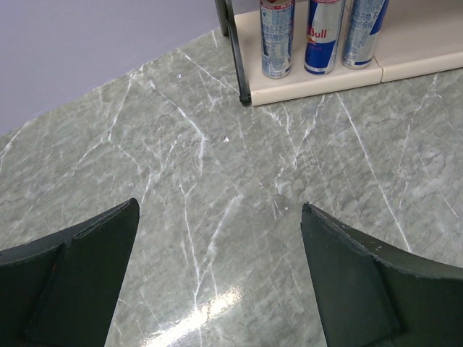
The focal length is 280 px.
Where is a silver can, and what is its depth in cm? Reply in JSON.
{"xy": [277, 12], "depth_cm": 40.3}
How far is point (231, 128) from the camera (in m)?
0.498
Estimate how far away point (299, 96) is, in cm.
50.1
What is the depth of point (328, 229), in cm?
10.8
